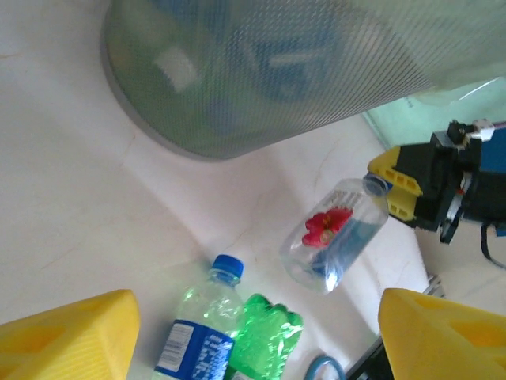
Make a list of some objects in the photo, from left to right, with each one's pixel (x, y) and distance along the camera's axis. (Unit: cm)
1. bottle with blue cap: [199, 343], 24.4 cm
2. mesh trash bin: [207, 79], 21.6 cm
3. green plastic bottle: [262, 349], 27.5 cm

